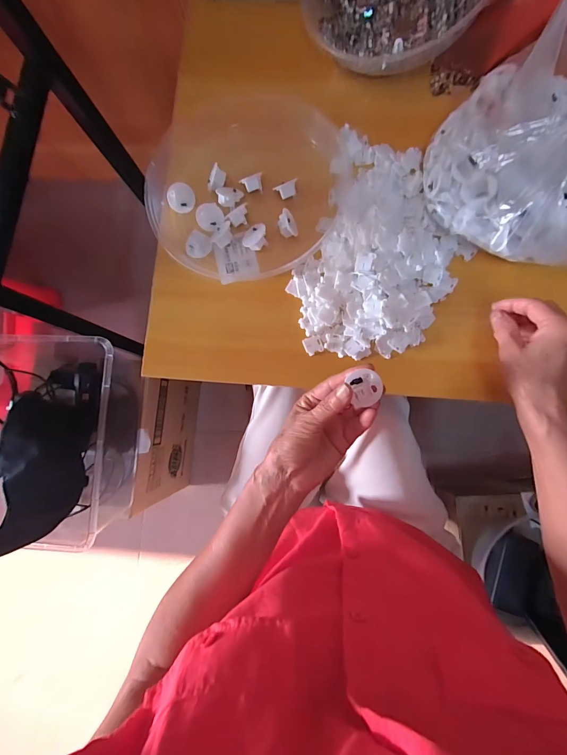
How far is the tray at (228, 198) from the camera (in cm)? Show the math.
Edges: (144, 188), (340, 186)
True size ~ 23.8 cm
Apparent size = sqrt((340 - 144)**2 + (188 - 186)**2) = 196 px
Focal length ~ 350 px
Distance = focal length * true size / apparent size = 350 * 23.8 / 196 = 42.5 cm
